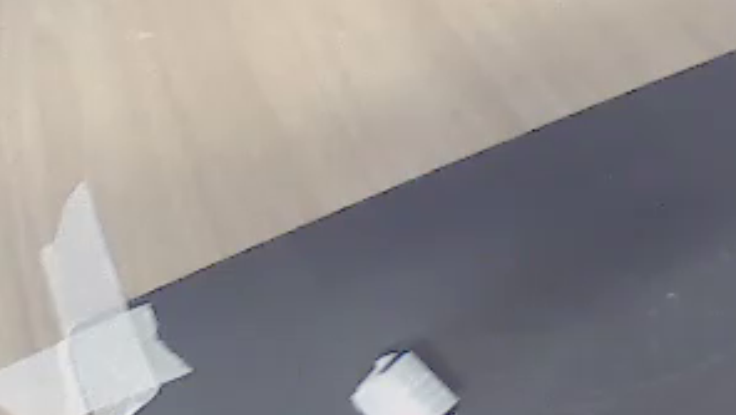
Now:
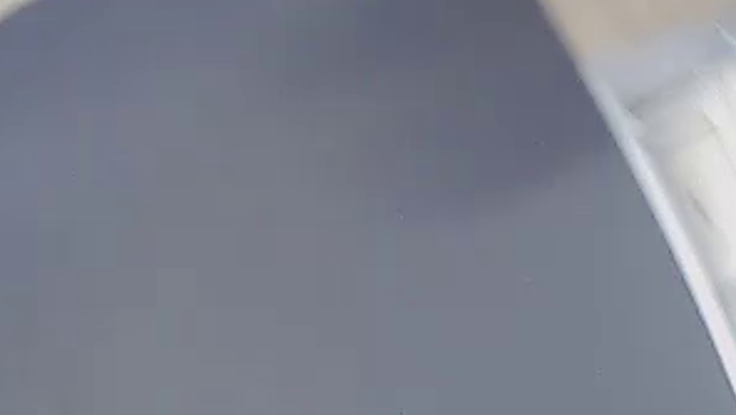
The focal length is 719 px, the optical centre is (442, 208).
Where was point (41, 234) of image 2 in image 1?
[649, 318]
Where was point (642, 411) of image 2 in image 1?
out of view
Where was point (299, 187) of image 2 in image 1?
out of view
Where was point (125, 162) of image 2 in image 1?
[709, 257]
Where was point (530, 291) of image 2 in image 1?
out of view
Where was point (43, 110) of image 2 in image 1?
[623, 214]
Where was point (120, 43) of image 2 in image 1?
[674, 164]
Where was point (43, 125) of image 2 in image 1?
[627, 227]
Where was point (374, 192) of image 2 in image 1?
out of view
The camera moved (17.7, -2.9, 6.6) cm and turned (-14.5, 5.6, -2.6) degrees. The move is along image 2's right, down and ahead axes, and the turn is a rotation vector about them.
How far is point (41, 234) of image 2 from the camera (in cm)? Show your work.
Same point in image 1: (649, 318)
Lens distortion: too large to triangulate
Depth ≈ 18.7 cm
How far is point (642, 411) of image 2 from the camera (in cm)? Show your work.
Same point in image 1: out of view, so can't triangulate
Depth ≈ 21.8 cm
